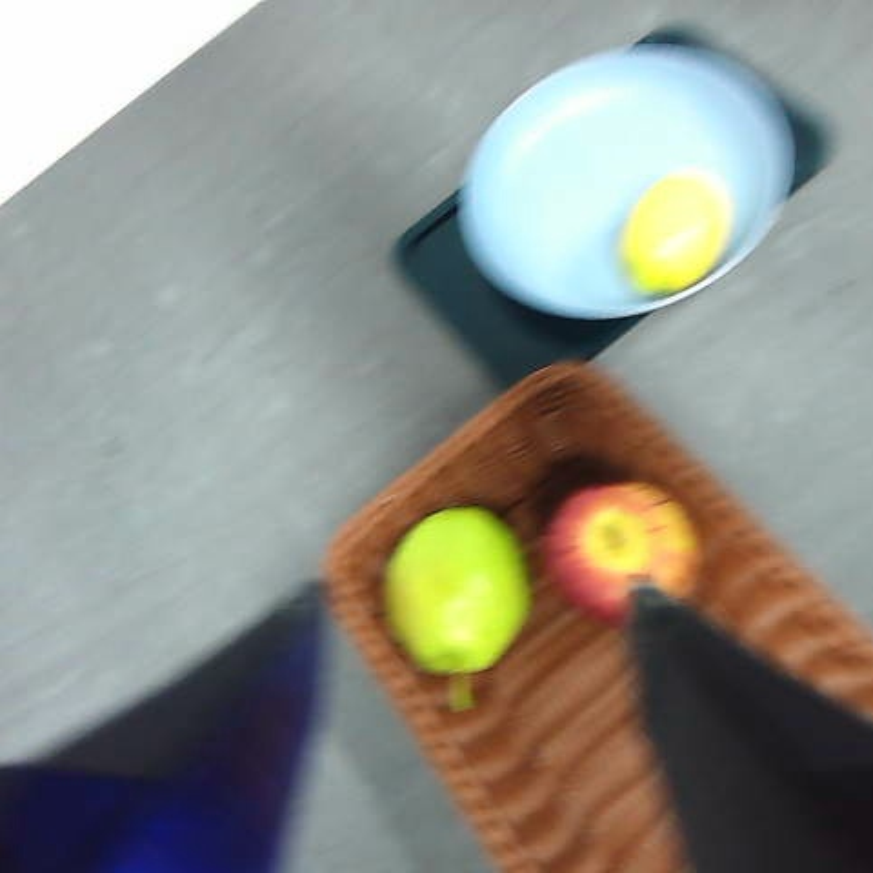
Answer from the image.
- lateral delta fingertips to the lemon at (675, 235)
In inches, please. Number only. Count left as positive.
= -4.6
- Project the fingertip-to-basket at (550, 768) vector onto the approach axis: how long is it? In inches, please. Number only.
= 9.2
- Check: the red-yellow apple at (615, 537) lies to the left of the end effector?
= No
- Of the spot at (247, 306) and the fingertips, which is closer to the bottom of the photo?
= The fingertips
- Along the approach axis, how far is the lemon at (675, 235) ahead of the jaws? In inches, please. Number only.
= 14.9
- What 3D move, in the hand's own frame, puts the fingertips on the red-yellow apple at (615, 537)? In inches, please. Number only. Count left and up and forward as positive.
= [-2.6, -4.5, 9.6]
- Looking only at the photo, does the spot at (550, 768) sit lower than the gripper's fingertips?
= Yes
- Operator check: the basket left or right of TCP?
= right
